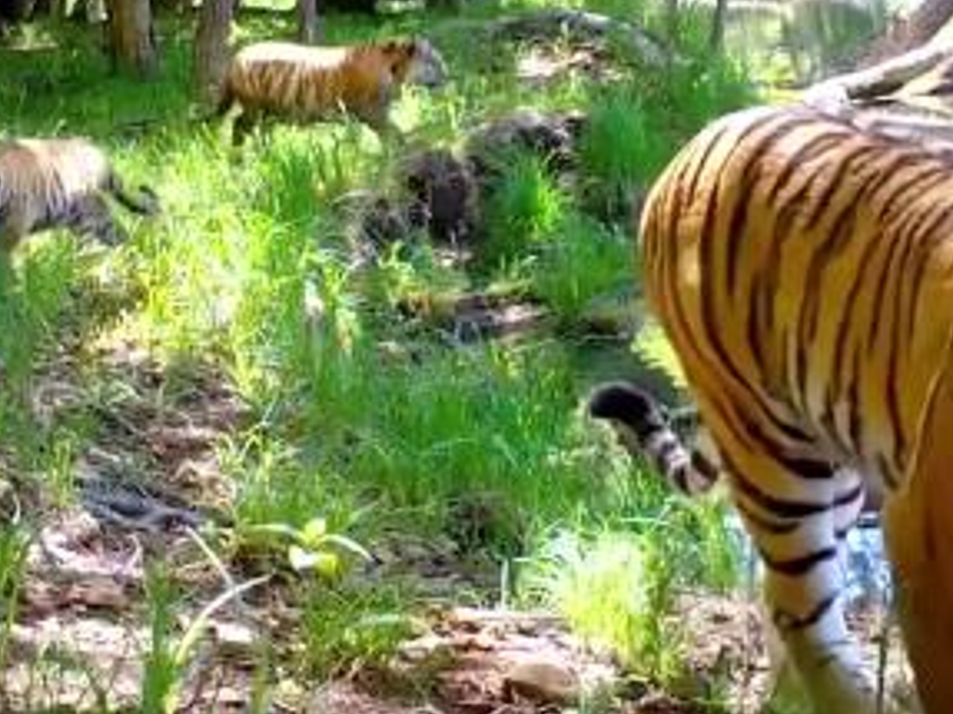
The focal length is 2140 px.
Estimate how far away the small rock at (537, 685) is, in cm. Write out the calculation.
Endpoints: (504, 678), (579, 685)
Physical size ≈ 15.4 cm
Size in pixels = √((579 − 504)² + (685 − 678)²) = 75 px
Depth = focal length × physical size ÷ size in pixels = 2140 × 15.4 ÷ 75 = 439.4 cm
